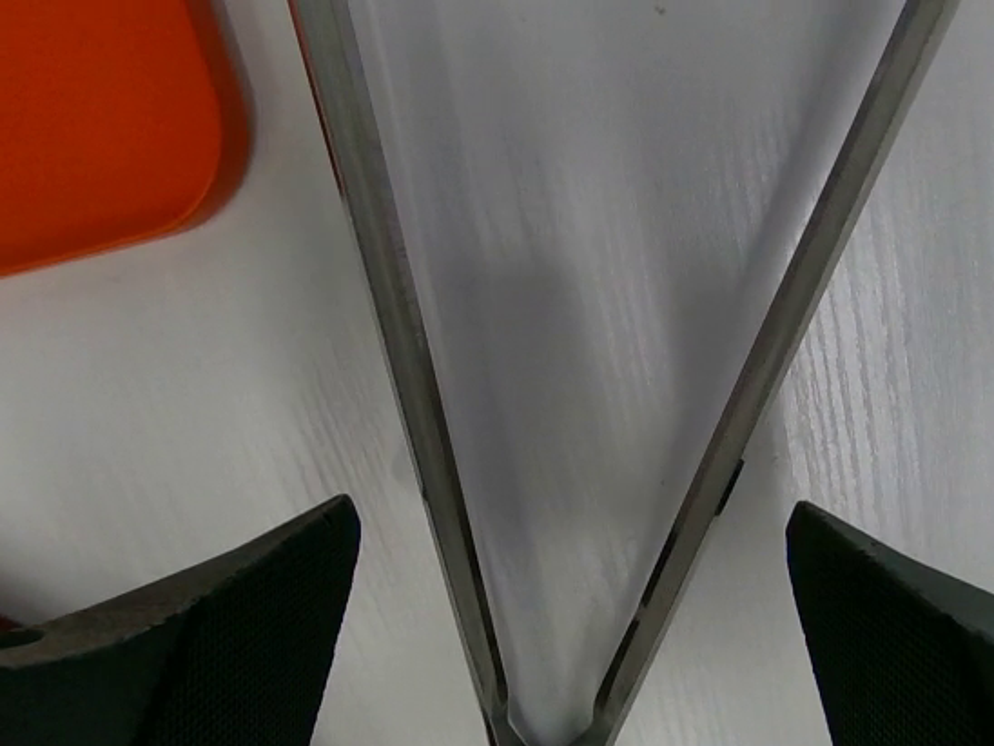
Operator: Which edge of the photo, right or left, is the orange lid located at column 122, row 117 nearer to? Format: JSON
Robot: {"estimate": "left"}
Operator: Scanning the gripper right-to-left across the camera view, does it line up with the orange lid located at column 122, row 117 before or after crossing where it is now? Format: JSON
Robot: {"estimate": "after"}
